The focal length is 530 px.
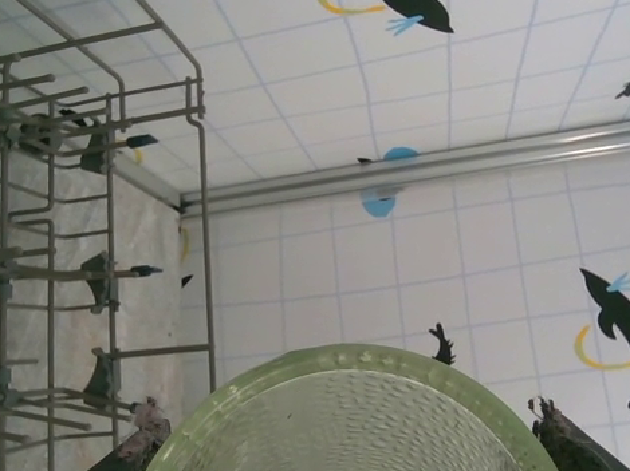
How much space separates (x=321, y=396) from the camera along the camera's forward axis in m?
0.098

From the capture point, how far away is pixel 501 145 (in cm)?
68.5

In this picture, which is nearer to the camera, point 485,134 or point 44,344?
point 44,344

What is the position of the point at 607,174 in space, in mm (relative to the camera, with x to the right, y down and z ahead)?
(382, -80, 668)

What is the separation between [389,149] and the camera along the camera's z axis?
2.260ft

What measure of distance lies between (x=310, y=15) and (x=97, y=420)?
16.16 inches

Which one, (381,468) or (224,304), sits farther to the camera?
(224,304)

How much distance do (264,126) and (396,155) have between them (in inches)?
7.67

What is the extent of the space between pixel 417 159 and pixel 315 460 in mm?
629

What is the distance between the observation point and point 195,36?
0.456 m

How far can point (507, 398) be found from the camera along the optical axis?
0.636 meters

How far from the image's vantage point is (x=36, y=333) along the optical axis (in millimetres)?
438

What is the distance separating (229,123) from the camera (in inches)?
23.65

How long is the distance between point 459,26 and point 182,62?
0.248 metres

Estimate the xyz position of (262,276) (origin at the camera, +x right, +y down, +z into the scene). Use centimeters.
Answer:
(-7.5, 5.9, 75.3)

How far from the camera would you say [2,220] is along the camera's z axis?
385 millimetres

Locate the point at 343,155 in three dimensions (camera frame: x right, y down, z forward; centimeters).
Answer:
(3.9, -10.5, 70.2)

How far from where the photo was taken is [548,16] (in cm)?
46.1

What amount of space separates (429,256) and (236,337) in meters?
0.291

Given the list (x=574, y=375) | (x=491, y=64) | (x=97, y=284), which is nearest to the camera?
(x=97, y=284)

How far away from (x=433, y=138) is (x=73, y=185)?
41.8cm

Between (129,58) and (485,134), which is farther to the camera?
(485,134)

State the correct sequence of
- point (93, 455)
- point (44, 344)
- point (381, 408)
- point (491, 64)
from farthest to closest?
point (491, 64) > point (93, 455) > point (44, 344) > point (381, 408)
